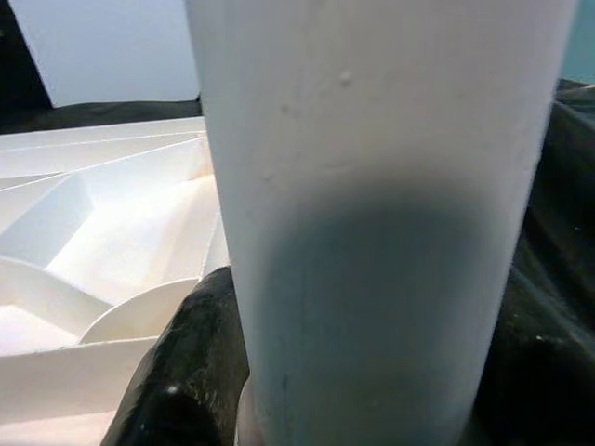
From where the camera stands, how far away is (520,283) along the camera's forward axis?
0.064 meters

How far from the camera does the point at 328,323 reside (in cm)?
5.2

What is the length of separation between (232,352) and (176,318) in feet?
0.041

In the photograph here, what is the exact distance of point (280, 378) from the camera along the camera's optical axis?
0.057 meters

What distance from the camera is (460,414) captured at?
0.060 m

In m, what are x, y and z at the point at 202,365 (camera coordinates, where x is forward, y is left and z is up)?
(0.060, 0.015, -0.023)

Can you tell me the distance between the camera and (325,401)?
5.6cm

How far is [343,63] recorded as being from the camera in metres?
0.041

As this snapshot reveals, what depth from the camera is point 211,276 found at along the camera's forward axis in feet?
0.260

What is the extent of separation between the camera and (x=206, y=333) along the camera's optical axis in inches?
2.52

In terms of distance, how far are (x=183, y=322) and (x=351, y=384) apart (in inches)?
1.21

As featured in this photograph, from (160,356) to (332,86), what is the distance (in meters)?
0.049

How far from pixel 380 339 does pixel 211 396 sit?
28 mm

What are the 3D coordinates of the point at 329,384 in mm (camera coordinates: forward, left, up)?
(55, -5, -24)

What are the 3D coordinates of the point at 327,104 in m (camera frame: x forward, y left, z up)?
(0.043, -0.003, 0.013)

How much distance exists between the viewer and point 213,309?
0.068 meters

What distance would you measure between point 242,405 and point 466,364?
0.127 feet

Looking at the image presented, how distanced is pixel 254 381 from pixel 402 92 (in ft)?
0.165
